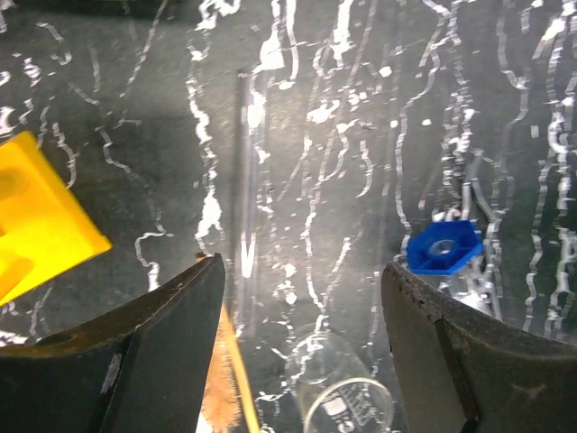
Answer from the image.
> the depth at point (268, 343)? Round it.
Roughly 29 centimeters.
> Compute the depth of point (206, 340) in camera coordinates. Round it.
About 13 centimeters from the camera.
> Given point (57, 210) and point (482, 255), return the one closer to the camera.
Point (57, 210) is closer.
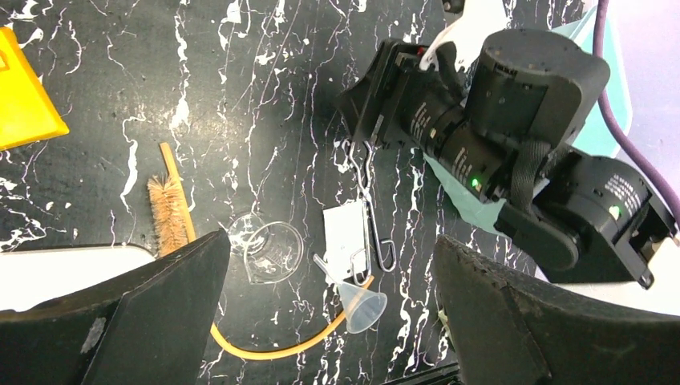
> the depth at point (401, 108)? Round it.
Roughly 31 centimeters.
> Compute the depth of point (532, 343) in camera coordinates. Round it.
About 7 centimeters from the camera.
> Given point (198, 20) and point (503, 226), return the one closer to the camera.
Point (503, 226) is closer.
